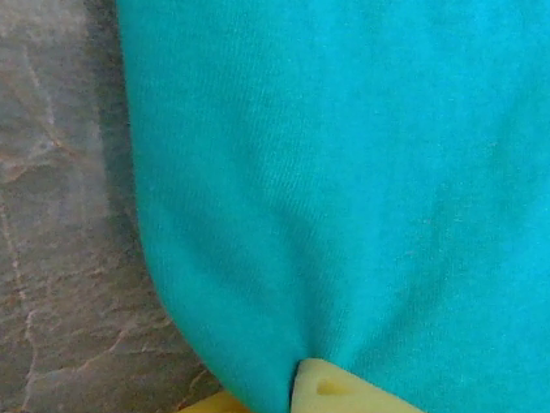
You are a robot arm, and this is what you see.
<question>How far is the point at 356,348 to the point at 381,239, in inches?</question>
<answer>Approximately 1.0 inches</answer>
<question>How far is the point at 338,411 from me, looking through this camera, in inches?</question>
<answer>Approximately 2.9 inches</answer>
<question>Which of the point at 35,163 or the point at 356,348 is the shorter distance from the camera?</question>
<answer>The point at 35,163</answer>
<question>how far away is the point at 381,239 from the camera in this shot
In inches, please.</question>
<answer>Approximately 4.5 inches</answer>
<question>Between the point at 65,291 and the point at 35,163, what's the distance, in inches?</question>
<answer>Approximately 0.8 inches</answer>
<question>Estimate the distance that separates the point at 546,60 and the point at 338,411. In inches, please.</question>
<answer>Approximately 4.5 inches</answer>
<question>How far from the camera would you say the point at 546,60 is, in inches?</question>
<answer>Approximately 5.4 inches</answer>
